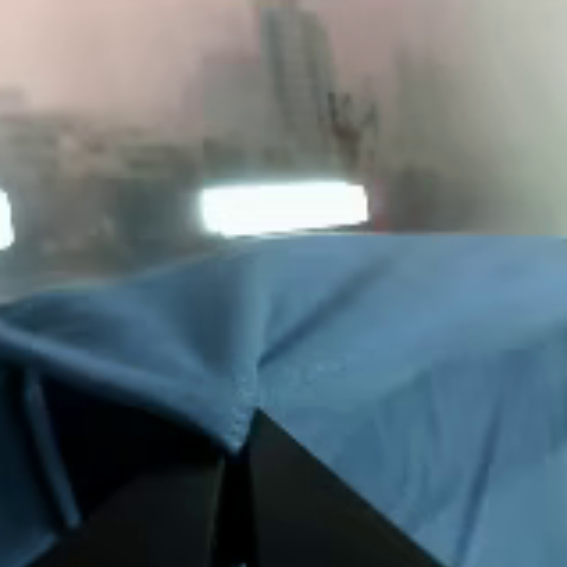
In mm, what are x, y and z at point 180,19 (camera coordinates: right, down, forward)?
(-49, -124, 403)

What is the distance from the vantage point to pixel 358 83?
515 mm

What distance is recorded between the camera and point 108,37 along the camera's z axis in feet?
1.205

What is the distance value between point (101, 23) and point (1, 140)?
0.257ft

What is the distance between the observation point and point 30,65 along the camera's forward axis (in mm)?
335

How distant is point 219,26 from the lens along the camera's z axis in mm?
424

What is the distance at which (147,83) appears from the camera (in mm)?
383

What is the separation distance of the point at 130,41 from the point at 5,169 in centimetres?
9.3

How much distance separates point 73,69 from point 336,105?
0.613 feet

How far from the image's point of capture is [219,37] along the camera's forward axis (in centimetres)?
42.3

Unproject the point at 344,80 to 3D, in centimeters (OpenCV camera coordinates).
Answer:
(3.5, -11.8, 50.3)

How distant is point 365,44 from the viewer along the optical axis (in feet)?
1.726

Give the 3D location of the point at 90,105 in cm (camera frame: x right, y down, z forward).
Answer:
(-8.0, -7.5, 35.6)

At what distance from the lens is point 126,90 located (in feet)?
1.221

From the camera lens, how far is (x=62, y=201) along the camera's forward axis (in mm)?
338
